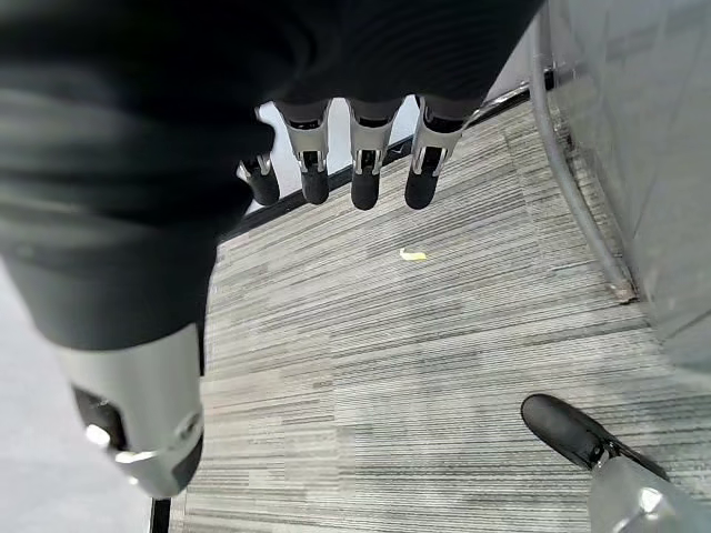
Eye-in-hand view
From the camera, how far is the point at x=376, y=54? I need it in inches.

2.7

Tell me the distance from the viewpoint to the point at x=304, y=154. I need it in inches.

6.3

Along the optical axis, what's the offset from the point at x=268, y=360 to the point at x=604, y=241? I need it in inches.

-14.2

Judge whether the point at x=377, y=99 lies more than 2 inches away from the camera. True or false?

true

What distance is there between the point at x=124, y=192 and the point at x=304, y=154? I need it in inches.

4.8

